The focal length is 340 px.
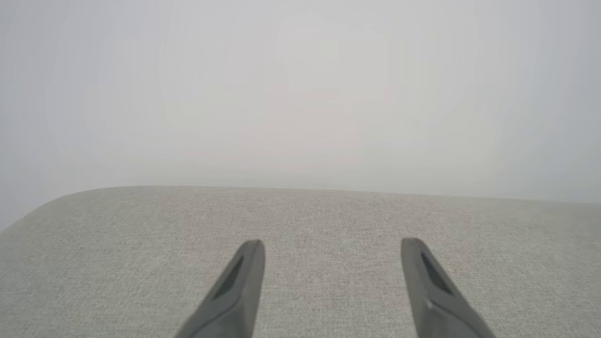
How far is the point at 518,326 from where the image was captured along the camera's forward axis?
22.2 cm

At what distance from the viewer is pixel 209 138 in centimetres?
60.7

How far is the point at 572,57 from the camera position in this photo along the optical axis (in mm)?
531

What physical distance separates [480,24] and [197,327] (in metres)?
0.594

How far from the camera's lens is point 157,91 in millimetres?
583

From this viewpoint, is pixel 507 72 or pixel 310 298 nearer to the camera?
pixel 310 298

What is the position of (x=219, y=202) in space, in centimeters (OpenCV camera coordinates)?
(-9.3, 3.9, 41.0)

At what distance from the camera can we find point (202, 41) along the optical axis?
55.2 centimetres

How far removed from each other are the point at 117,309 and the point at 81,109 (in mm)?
448

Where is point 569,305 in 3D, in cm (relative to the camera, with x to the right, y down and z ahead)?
(21.6, 10.8, 23.8)

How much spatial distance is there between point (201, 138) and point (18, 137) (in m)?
0.303

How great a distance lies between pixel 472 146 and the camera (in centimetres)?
59.4

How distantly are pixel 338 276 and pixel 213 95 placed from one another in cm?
40.3

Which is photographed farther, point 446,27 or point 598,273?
point 446,27

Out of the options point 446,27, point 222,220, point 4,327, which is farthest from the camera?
point 446,27

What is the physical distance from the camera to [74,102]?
1.943 ft

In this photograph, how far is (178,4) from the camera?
53.2 centimetres

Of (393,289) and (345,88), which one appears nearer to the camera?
(393,289)

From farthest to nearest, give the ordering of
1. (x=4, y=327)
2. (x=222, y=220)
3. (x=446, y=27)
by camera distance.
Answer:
(x=446, y=27), (x=222, y=220), (x=4, y=327)

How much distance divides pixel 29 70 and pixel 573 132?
0.910 meters

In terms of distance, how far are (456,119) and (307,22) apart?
0.289 meters

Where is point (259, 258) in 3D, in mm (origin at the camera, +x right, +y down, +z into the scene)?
(-12, 26, 96)

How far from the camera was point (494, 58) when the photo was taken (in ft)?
1.770
